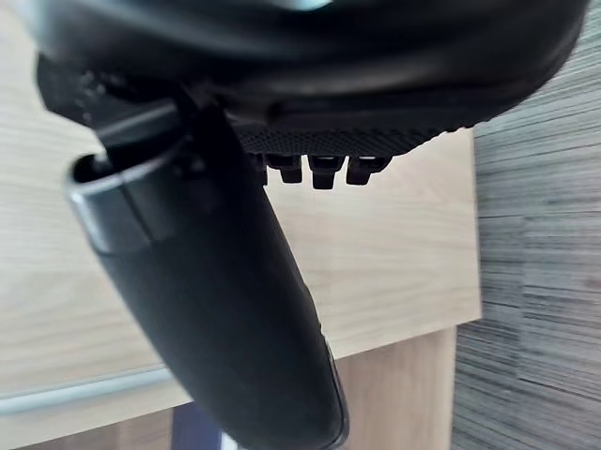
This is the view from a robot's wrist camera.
Input: How far into the scene is the door panel at (394, 244), counting from the camera (centimetres)?
Output: ~41.4 centimeters
Input: Give the depth of the surface at (89, 149) relative to the camera. Answer in centimetres.
Output: ~19.6 centimeters
Input: As seen in the photo, which lies farther from the camera: the surface at (111, 51) or the surface at (106, 417)?
Output: The surface at (106, 417)
Input: So how far away from us is the surface at (38, 146) in this picture (centimetres)?
Output: ~18.0 centimeters
Input: Under 30 centimeters from the camera, the surface at (69, 277)? (Y/N)
Output: Y
